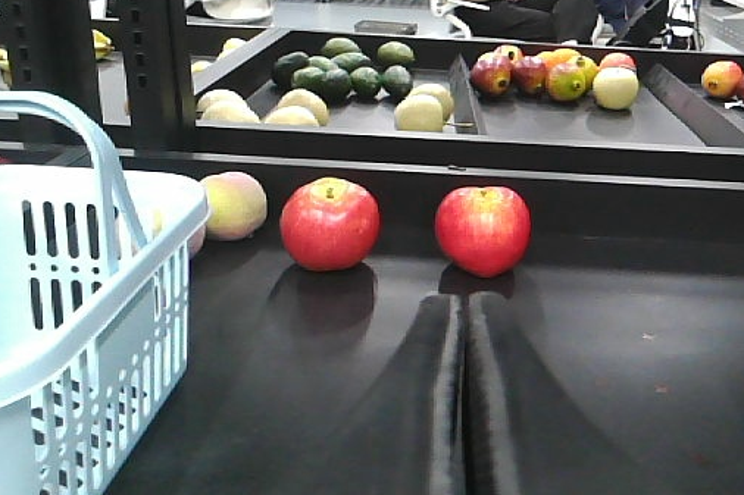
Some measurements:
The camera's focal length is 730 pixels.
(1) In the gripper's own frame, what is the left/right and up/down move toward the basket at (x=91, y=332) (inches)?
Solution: It's 7.4 inches left and 5.6 inches down.
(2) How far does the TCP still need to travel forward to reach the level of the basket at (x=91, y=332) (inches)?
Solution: That'd be 8.7 inches.
